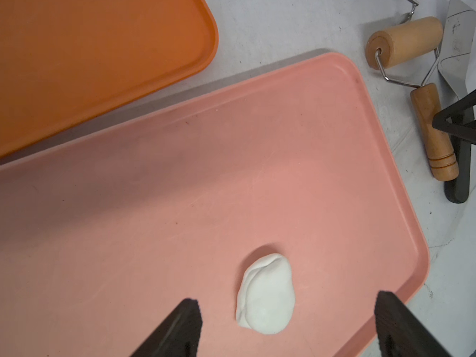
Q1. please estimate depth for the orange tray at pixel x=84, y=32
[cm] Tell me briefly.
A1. Looks like 17.9 centimeters.

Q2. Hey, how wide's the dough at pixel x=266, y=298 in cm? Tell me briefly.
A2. About 5.1 centimeters.

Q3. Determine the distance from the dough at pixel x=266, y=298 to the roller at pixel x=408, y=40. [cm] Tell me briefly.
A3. It comes to 29.1 centimeters.

